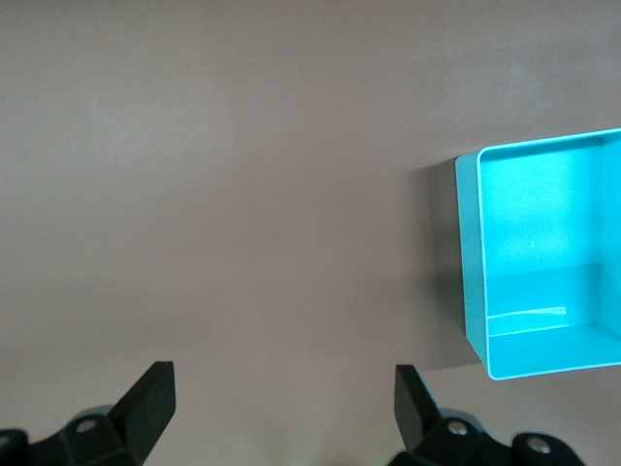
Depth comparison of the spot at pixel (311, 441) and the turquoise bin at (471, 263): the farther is the spot at pixel (311, 441).
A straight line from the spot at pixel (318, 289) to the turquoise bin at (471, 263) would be 23 centimetres long.
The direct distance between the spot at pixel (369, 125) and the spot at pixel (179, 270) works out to 36 centimetres.
